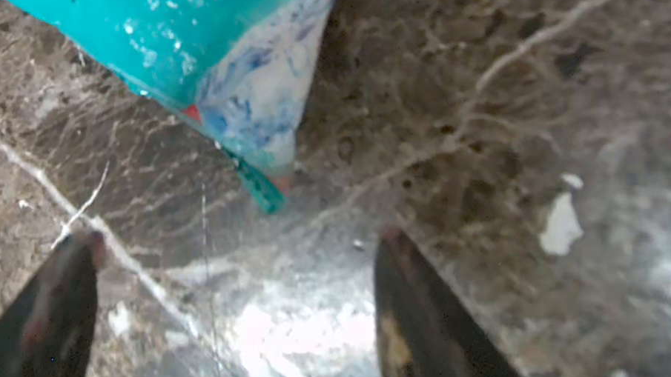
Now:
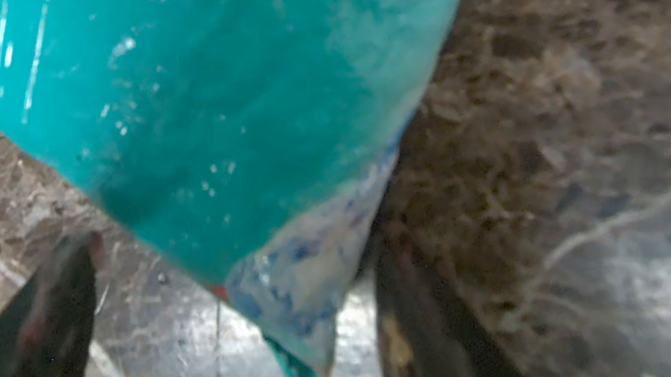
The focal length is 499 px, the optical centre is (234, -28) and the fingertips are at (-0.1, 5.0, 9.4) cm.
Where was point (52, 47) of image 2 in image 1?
out of view
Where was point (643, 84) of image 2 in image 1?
out of view
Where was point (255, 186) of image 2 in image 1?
[214, 1]
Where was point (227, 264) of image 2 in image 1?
[196, 78]
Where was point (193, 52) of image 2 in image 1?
out of view
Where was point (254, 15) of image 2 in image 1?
out of view
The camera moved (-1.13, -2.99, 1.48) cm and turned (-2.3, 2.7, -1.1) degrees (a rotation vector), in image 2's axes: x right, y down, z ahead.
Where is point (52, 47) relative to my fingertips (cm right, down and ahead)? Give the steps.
Match in image 1: out of view, so can't triangulate
Depth by eye ≈ 8.7 cm
Right of the camera = (x − centre x) × depth / focal length = (52 − 234) × 8.7 / 499 = -3.2 cm
Down from the camera = (y − centre y) × depth / focal length = (47 − (-28)) × 8.7 / 499 = 1.3 cm
Offset = (right, down, depth) − fingertips = (-3.2, 1.3, 8.7) − (-0.1, 5.0, 9.4) = (-3.1, -3.7, -0.7) cm
Between the fingers? no
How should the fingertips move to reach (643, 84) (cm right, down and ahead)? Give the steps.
Match in image 1: out of view, so can't triangulate
Depth by eye ≈ 8.1 cm
Right of the camera = (x − centre x) × depth / focal length = (643 − 234) × 8.1 / 499 = 6.6 cm
Down from the camera = (y − centre y) × depth / focal length = (84 − (-28)) × 8.1 / 499 = 1.8 cm
Offset = (right, down, depth) − fingertips = (6.6, 1.8, 8.1) − (-0.1, 5.0, 9.4) = (6.7, -3.2, -1.3) cm
Between the fingers? no
